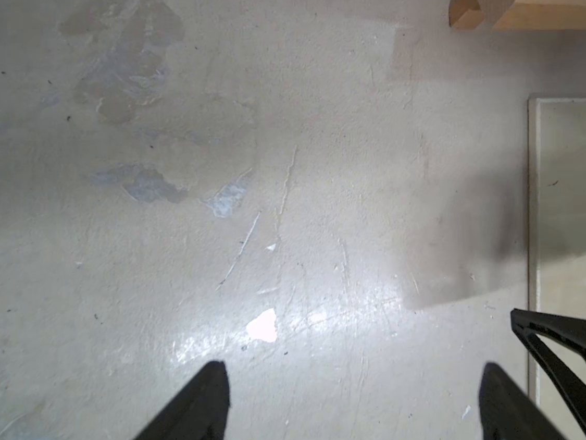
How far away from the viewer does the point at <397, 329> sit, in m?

0.226

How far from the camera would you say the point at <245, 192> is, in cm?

19.3

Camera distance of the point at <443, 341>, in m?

0.234

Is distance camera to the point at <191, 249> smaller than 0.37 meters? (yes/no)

yes

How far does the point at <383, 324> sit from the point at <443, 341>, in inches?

1.9

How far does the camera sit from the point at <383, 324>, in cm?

22.3

